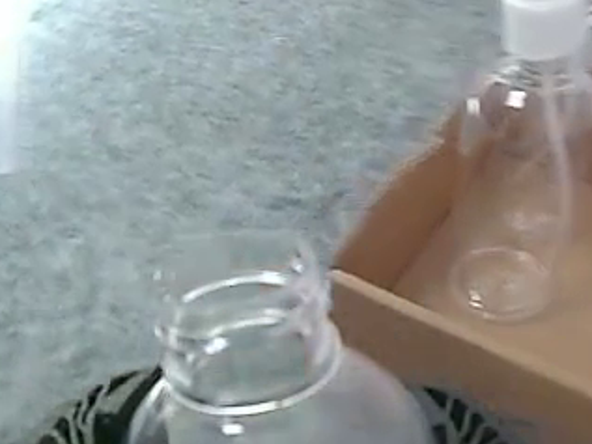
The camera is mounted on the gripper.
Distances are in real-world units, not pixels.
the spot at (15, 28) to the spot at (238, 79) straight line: 5 in
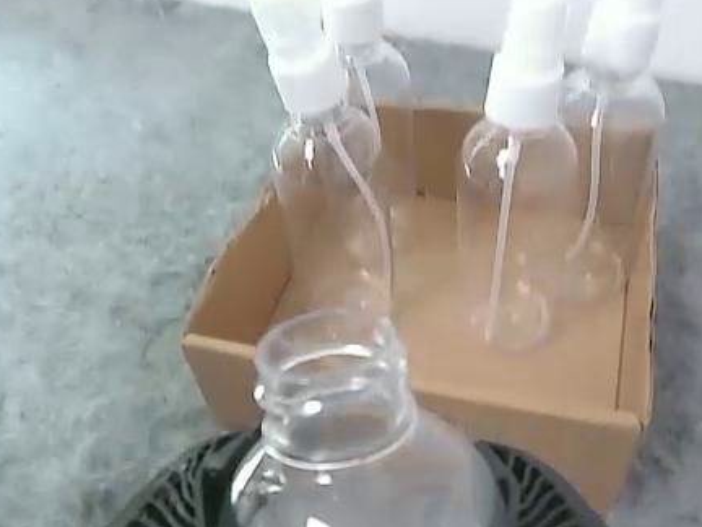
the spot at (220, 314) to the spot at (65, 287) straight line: 4 in
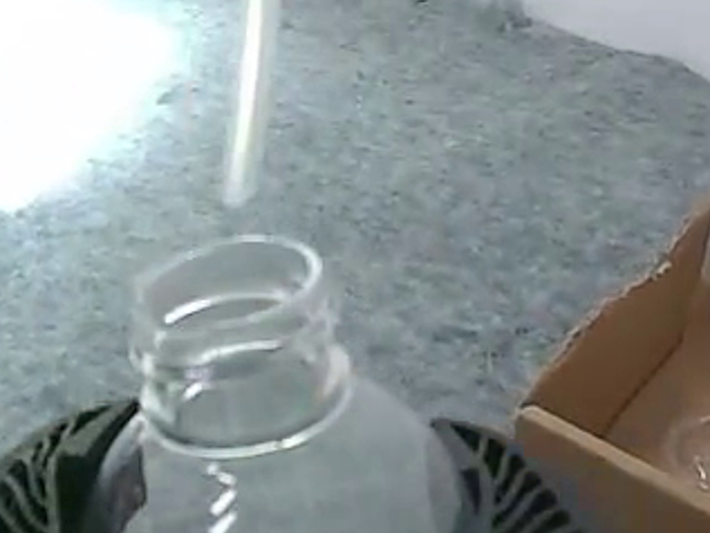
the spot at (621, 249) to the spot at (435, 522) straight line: 13 in
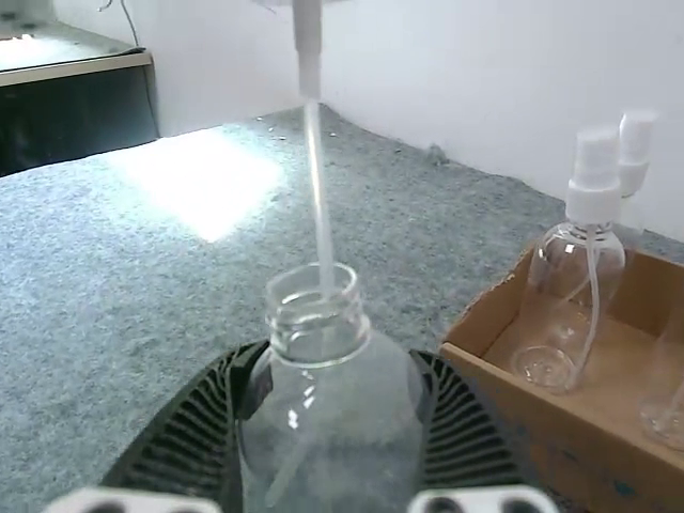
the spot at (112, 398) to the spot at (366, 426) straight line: 9 in
